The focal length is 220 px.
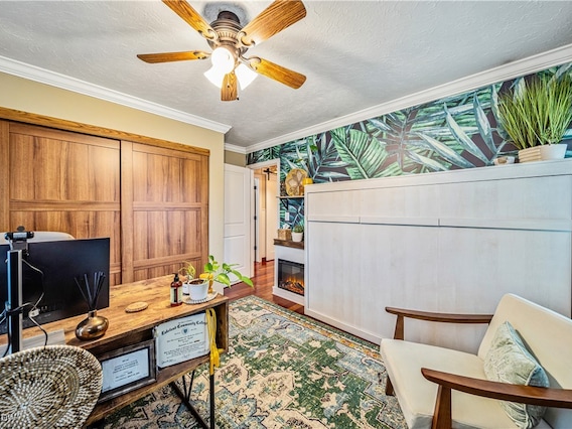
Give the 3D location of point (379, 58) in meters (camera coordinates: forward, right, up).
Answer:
(1.86, 0.77, 1.28)

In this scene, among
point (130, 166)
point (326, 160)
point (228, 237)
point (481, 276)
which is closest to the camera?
point (481, 276)

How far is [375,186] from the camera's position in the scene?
235 cm

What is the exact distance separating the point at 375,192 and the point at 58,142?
318cm

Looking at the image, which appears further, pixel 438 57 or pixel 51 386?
pixel 438 57

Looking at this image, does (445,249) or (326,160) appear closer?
(445,249)

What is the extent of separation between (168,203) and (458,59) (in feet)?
10.8

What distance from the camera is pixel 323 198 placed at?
2.78 metres

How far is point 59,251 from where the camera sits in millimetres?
975

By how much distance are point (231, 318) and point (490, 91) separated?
11.8 feet

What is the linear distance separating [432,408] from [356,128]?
281cm

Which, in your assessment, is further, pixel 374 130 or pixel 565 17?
pixel 374 130

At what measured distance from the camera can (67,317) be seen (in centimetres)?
101

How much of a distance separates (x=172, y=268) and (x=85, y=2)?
2.56 metres

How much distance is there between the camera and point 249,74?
1548 millimetres

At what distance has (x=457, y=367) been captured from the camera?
1401 mm

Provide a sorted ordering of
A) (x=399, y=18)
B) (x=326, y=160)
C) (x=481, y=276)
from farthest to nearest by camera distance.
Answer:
(x=326, y=160)
(x=481, y=276)
(x=399, y=18)

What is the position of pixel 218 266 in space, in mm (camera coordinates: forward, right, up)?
(1360, -417, -317)

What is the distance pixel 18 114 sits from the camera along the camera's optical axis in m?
1.94

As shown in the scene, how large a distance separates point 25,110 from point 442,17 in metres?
3.43

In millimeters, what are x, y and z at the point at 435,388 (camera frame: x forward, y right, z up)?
(1220, 804, -937)

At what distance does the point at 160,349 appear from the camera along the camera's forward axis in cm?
116

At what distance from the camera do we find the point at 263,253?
625 cm
